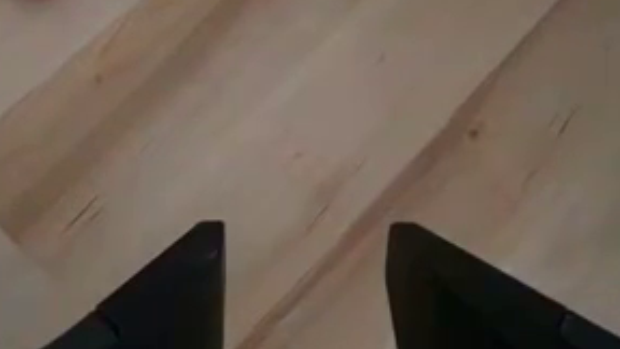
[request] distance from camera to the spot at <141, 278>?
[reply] ~0.083 m.
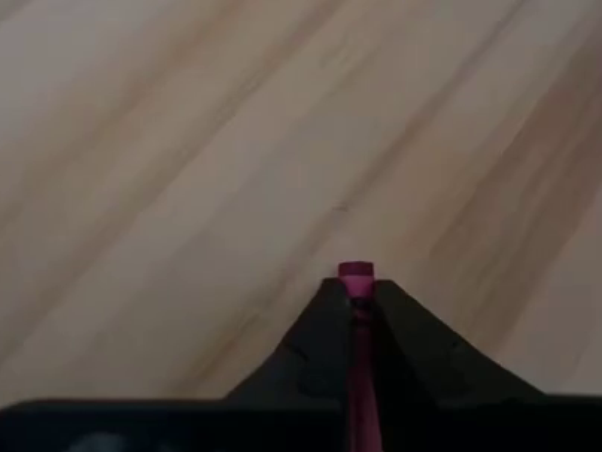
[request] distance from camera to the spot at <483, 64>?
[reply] ~0.130 m.
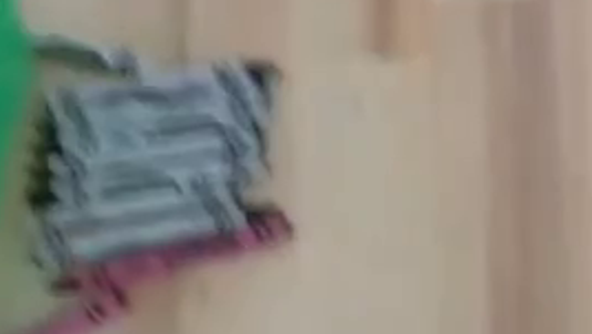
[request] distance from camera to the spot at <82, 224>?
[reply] ~0.257 m.
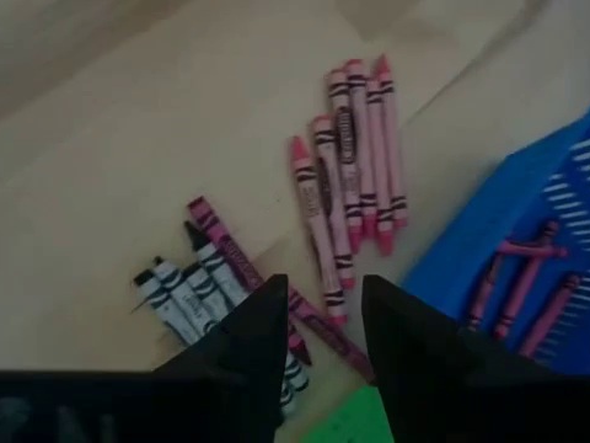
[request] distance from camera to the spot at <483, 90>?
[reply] ~0.238 m.
